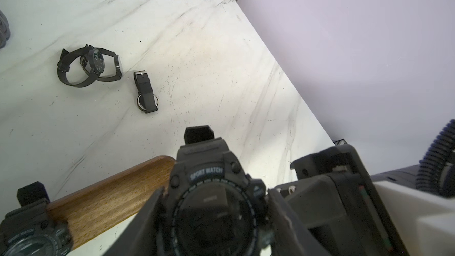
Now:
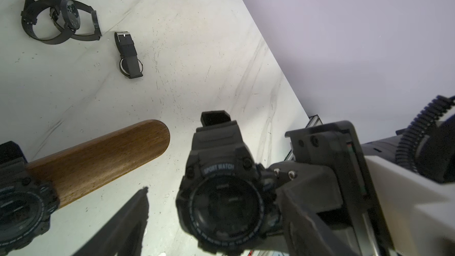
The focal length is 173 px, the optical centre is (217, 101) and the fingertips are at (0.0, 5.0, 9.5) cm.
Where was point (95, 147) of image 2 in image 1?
[109, 187]
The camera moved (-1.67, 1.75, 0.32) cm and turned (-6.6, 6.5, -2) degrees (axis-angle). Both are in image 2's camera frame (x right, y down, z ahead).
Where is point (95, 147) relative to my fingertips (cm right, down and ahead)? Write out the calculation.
In image 1: (109, 187)
Lens distortion: small, but non-square pixels can throw off triangulation
Estimated depth ~ 19.1 cm
Right of the camera ~ -13.4 cm
Down from the camera ~ 4.8 cm
Offset = (right, down, depth) - fingertips = (-13.4, 4.8, 19.1) - (0.0, 5.0, 9.5) = (-13.4, -0.2, 9.6) cm
If I closed now, would that point be between the fingertips? no
